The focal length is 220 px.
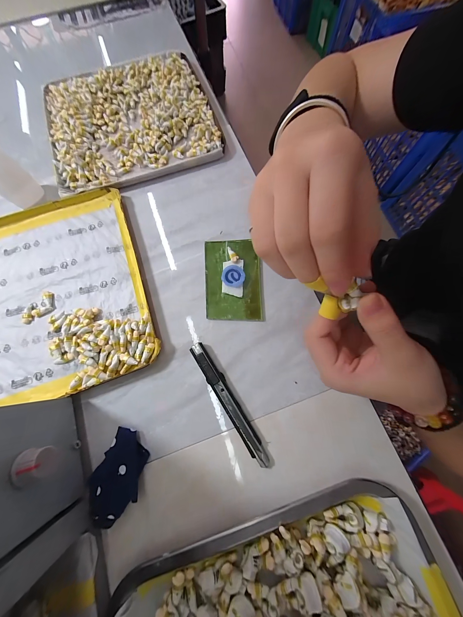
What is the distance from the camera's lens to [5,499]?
140 millimetres

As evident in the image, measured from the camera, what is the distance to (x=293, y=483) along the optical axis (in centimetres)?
20.2

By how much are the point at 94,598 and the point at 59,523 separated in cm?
6.8

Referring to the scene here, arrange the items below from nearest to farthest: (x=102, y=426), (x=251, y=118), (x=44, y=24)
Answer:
(x=102, y=426) < (x=44, y=24) < (x=251, y=118)

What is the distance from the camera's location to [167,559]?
17.8cm

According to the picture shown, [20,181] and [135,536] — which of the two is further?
[20,181]

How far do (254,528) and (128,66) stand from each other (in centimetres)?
61.9

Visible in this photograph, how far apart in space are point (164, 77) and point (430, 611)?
0.68 meters

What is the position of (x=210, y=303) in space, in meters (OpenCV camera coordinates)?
(-0.025, -0.006, 0.256)

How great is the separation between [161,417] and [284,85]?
6.175ft

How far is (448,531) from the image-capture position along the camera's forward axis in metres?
0.80

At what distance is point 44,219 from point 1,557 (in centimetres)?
32.9

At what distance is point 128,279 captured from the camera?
0.872 feet

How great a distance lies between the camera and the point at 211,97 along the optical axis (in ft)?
1.12

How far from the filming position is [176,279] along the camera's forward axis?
0.27 m

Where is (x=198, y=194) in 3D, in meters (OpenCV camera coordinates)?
(-0.045, -0.156, 0.300)

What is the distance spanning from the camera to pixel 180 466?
0.21 metres

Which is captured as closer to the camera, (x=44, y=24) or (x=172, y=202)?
(x=172, y=202)

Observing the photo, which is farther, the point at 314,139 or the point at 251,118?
the point at 251,118

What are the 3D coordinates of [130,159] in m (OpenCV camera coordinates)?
(-0.143, -0.211, 0.310)

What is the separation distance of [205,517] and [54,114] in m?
0.55

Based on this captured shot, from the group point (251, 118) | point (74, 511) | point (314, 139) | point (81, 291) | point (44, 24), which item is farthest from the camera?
point (251, 118)

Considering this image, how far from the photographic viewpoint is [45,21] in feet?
1.32
